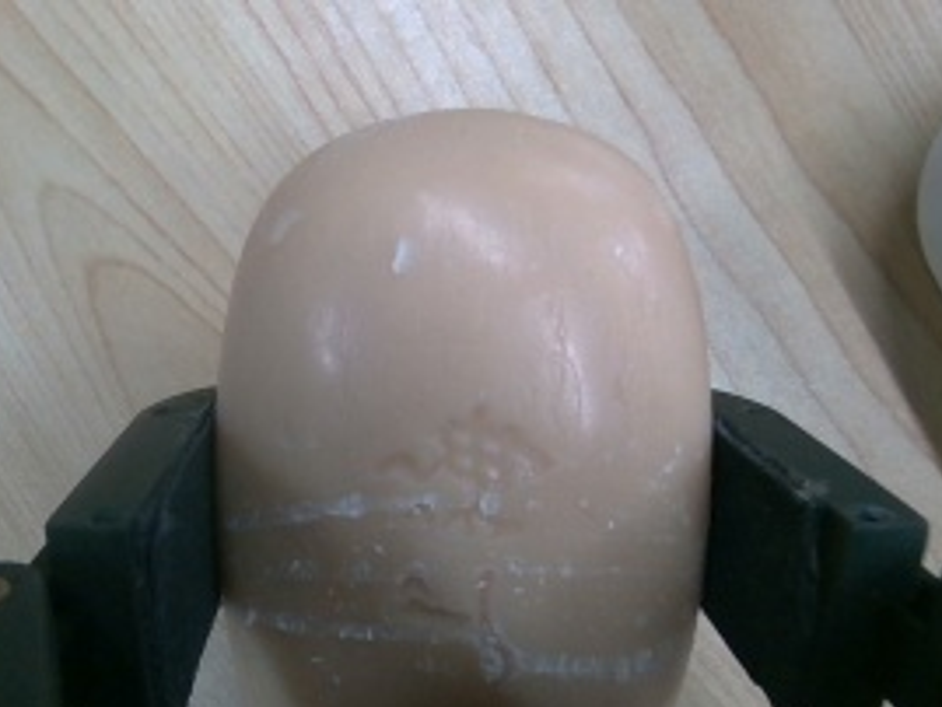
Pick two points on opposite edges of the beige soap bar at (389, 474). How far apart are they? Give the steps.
Physical size ~ 5.4 cm
Edge pixels: (218, 474), (705, 474)
Size in pixels = 705 - 218 = 487 px
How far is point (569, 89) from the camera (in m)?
0.130
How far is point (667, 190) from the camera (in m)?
0.131
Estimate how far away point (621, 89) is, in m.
0.130
